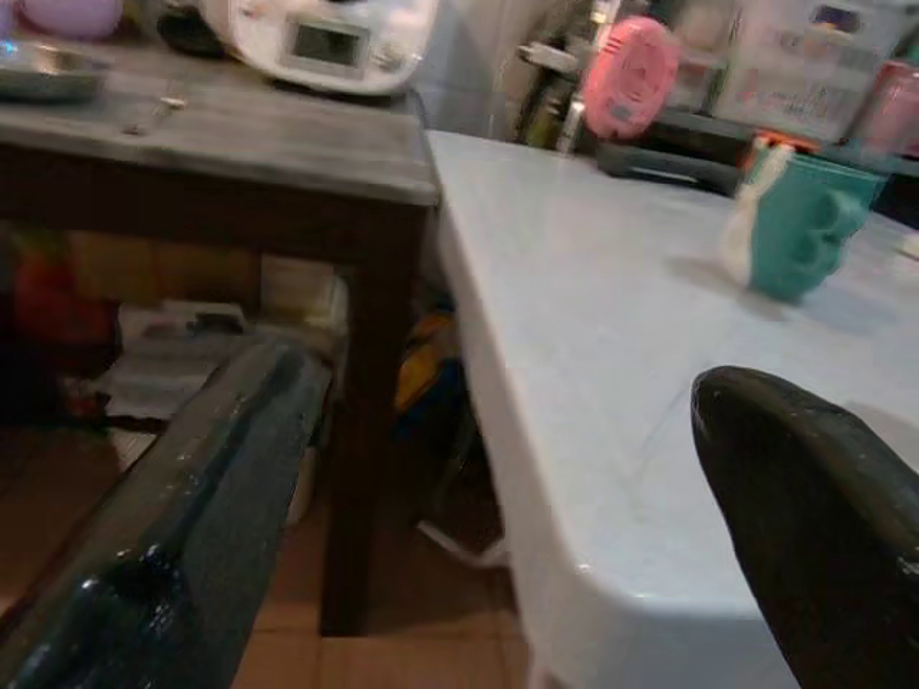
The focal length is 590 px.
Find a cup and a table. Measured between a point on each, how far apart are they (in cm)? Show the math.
Cup: at (804, 221), depth: about 38.0 cm
Table: at (605, 332), depth: about 32.5 cm
Difference across the image: about 16.2 cm
Depth difference = 38.0 - 32.5 = 5.5 cm
Distance = sqrt(difference across the image^2 + depth difference^2) = sqrt(16.2^2 + 5.5^2) = 17.1 cm
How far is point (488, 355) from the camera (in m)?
0.299
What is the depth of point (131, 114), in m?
0.556
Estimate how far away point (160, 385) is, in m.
0.898
